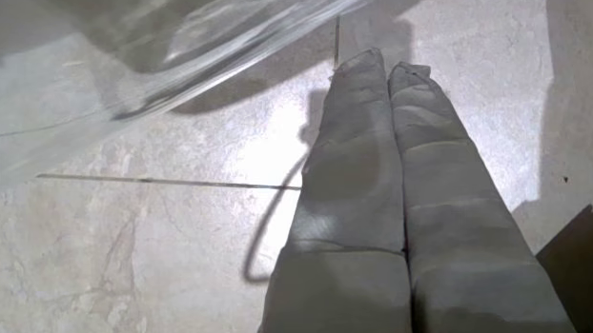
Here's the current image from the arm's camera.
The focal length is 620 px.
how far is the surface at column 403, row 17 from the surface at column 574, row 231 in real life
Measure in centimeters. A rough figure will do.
27 centimetres
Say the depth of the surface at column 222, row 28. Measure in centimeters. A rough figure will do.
60 centimetres
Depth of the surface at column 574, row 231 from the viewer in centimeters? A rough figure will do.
60 centimetres
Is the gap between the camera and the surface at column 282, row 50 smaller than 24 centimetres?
no
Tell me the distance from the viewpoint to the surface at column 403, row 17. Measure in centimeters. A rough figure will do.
59 centimetres
